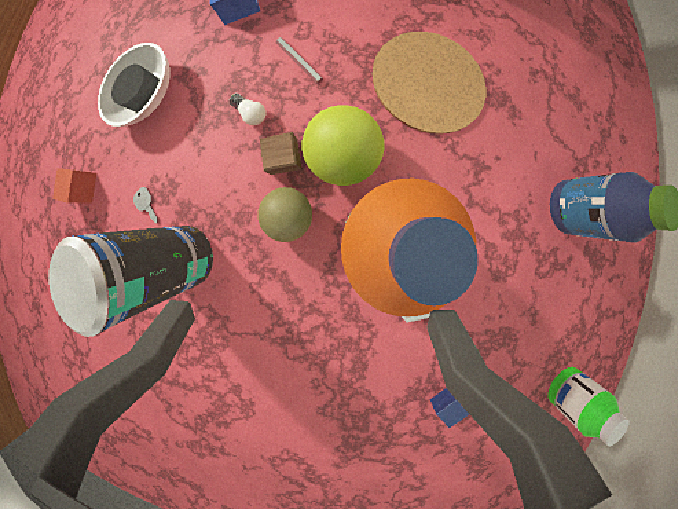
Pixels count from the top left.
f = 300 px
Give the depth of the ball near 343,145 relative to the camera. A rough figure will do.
~17 cm
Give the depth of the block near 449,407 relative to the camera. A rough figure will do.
~22 cm
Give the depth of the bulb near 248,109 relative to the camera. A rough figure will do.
~20 cm
